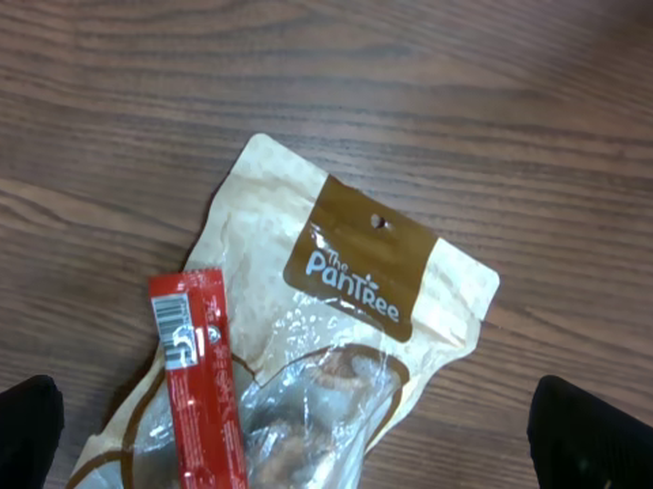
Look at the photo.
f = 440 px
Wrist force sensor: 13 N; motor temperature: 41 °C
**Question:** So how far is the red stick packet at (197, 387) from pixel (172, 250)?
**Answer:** 0.068 m

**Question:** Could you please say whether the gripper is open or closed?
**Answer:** The gripper is open.

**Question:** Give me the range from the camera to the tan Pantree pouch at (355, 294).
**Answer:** 0.208 m

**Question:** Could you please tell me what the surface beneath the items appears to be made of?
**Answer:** Wood or wood-look material

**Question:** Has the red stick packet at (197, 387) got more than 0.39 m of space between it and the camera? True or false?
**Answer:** false

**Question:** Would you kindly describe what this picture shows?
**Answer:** A cream and brown The Pantree pouch with a clear window and a slim red packet lie on a dark brown wood-grain surface, with two dark gripper tips at the edges of the view.

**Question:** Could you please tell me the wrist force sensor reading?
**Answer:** The wrist force sensor reads 13 N.

